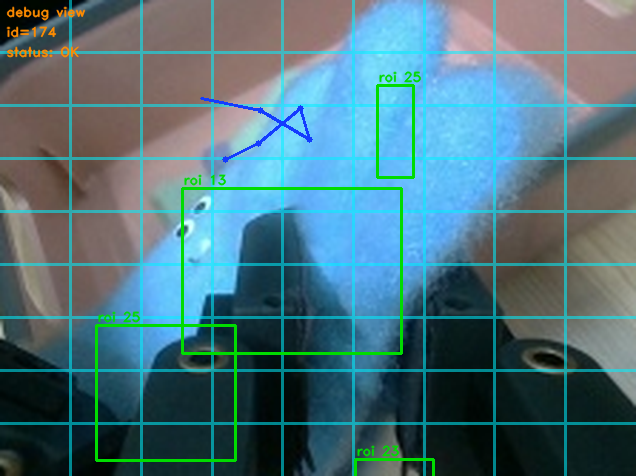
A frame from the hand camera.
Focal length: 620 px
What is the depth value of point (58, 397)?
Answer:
about 10.6 cm
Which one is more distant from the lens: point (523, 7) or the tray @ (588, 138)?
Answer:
point (523, 7)
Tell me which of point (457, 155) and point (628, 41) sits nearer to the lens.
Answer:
point (457, 155)
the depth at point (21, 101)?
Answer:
about 28.5 cm
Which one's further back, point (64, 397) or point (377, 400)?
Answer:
point (64, 397)
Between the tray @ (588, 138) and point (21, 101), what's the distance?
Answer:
about 24.4 cm
